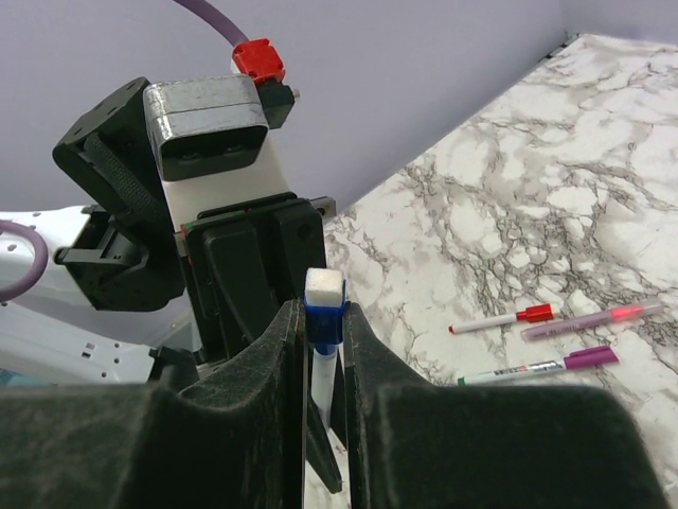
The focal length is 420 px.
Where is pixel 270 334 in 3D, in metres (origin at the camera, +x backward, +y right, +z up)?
(-0.108, -0.019, -0.020)

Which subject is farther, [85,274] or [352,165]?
[352,165]

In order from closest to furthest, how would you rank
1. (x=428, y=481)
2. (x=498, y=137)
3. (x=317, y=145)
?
(x=428, y=481)
(x=498, y=137)
(x=317, y=145)

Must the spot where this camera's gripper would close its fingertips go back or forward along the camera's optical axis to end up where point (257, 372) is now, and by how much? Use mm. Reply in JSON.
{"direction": "back", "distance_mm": 66}

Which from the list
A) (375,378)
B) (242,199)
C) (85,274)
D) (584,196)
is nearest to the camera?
(375,378)

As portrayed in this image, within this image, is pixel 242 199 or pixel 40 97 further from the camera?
pixel 40 97

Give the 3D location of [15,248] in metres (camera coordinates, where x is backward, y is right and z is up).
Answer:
(-0.285, -0.228, 0.006)

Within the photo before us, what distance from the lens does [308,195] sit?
28.71 inches

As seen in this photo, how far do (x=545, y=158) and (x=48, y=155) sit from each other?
2.199 ft

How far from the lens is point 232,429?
0.153 feet

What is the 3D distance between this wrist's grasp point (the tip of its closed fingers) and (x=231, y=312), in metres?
0.065

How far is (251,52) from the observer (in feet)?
0.571

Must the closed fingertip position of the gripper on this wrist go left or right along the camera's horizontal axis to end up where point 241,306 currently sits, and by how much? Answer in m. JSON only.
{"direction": "left", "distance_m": 0.038}

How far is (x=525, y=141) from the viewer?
0.582 meters

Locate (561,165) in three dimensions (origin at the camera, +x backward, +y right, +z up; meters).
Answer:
(-0.522, 0.278, 0.116)

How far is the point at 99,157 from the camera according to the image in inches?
8.45

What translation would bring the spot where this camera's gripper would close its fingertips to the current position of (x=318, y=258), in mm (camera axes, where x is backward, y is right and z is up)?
(-46, -5, 19)

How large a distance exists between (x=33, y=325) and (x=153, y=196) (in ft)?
0.905

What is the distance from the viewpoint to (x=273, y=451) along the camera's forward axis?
7.1 centimetres

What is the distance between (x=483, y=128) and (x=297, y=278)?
1.839 feet

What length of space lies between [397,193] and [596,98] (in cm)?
30.2

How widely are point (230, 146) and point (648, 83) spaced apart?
599 millimetres

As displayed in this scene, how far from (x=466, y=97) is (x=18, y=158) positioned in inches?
27.20

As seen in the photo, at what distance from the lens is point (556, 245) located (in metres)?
0.457

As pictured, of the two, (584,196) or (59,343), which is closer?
(59,343)

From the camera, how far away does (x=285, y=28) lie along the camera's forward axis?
57.4 centimetres

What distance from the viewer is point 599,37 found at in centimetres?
63.7
